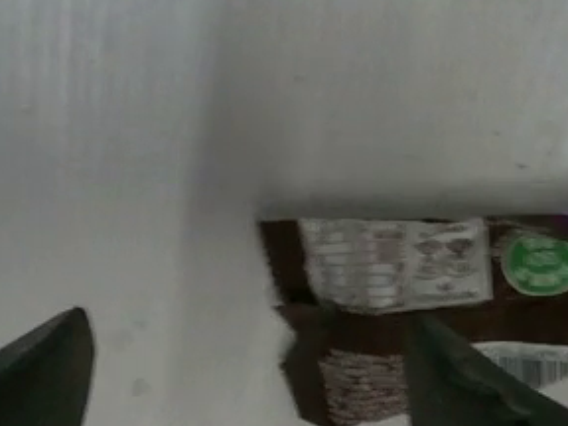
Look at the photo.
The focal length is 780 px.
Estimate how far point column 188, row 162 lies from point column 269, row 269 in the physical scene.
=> 35 millimetres.
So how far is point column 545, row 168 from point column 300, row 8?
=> 71 millimetres.
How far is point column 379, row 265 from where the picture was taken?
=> 183 millimetres.
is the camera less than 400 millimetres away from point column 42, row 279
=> Yes.
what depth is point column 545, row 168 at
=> 189 millimetres.
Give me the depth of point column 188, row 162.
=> 191 millimetres.
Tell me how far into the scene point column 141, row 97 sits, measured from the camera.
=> 185 millimetres.
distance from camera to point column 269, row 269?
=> 200 millimetres.
